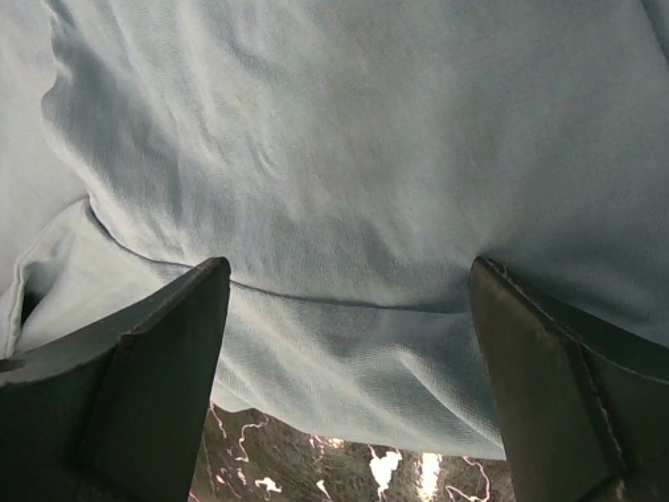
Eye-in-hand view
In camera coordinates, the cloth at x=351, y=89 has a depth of six inches.
